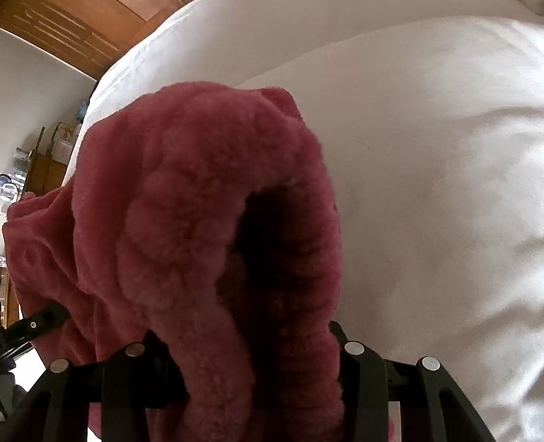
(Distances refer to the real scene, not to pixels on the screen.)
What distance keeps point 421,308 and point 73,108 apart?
11.248ft

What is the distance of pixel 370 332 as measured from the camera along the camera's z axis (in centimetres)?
17.0

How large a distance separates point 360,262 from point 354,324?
0.149 feet

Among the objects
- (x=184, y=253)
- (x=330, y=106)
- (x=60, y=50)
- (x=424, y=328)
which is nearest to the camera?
(x=184, y=253)

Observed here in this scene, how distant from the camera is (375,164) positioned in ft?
0.674

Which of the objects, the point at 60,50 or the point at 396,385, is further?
the point at 60,50

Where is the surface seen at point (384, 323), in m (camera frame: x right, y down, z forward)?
(0.082, 0.071, 0.168)

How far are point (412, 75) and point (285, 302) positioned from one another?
24.3 cm

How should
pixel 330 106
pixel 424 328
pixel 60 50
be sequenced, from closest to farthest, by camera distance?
pixel 424 328
pixel 330 106
pixel 60 50

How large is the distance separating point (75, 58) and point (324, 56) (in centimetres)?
355.6

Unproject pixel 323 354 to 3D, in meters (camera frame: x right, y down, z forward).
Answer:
(0.016, 0.039, 0.070)

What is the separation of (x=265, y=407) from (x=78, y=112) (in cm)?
328.8

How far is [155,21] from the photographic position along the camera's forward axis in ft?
5.714

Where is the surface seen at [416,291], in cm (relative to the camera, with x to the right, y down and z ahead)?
(10.4, 4.8, 16.5)

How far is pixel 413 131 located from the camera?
0.192 m

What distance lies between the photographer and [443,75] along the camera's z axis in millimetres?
184

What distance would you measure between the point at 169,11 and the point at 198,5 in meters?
1.447

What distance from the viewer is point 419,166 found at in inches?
7.37

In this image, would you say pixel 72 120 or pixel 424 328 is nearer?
pixel 424 328

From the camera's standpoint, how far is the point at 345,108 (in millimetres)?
226

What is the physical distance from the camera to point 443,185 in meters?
0.176

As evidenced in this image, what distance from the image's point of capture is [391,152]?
200 mm
